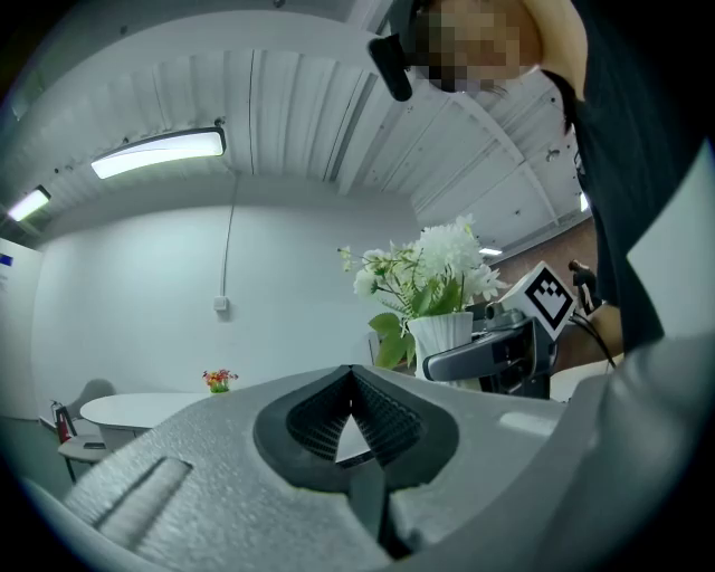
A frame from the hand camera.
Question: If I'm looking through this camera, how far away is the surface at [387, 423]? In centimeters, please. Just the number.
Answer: 6.6

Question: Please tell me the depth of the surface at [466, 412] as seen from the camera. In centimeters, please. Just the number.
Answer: 5.3

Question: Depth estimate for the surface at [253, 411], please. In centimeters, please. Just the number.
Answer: 5.4

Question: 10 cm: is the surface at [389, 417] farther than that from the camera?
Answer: No.

